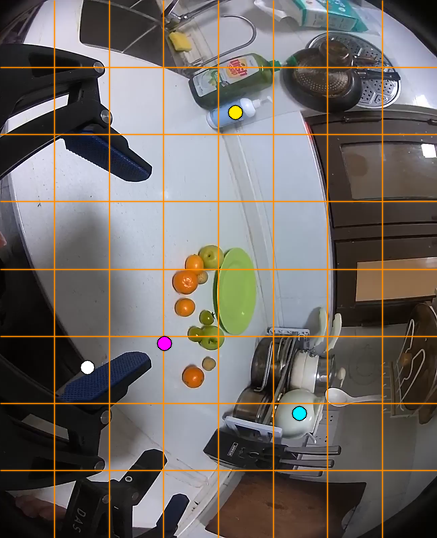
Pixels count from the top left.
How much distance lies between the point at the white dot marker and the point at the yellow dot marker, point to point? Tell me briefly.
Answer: 61 cm
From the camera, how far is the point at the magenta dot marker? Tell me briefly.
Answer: Close to 32 cm.
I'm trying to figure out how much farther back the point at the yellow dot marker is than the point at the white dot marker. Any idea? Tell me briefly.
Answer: 21 cm, approximately.
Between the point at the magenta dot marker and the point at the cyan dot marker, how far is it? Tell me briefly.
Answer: About 40 cm, straight-line.
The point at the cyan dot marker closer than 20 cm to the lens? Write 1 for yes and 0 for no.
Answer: 0
